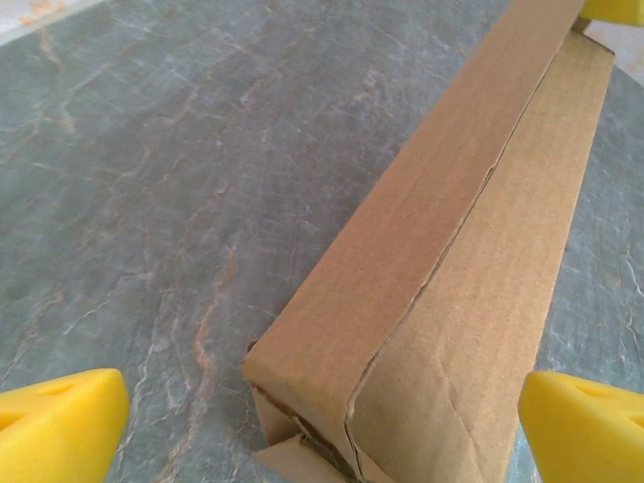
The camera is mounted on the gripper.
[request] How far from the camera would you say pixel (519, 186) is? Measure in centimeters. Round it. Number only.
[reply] 18
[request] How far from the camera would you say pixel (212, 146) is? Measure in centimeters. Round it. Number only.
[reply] 32
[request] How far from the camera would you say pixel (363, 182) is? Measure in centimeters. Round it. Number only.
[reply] 35
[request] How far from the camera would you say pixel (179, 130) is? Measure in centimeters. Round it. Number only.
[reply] 32
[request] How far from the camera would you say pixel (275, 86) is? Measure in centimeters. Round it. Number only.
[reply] 36
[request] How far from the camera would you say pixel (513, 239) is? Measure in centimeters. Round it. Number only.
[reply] 16
